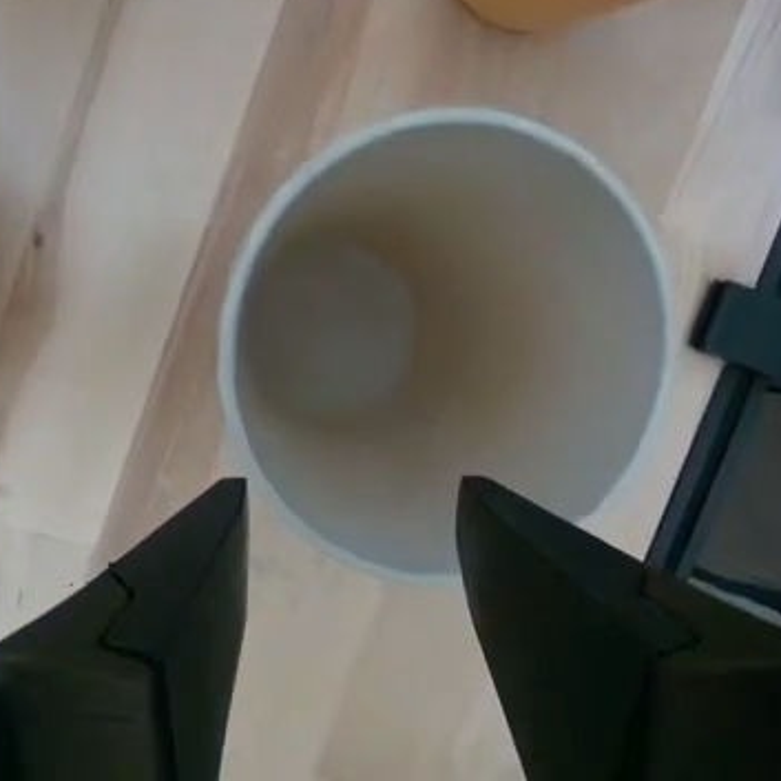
(1) Looking at the gripper, is the beige cup at column 445, row 317 off to its left or its right?
Solution: Right.
(2) Based on the wrist camera, what up or down move of the end effector aligns it with the beige cup at column 445, row 317?
Solution: 4 millimetres up.
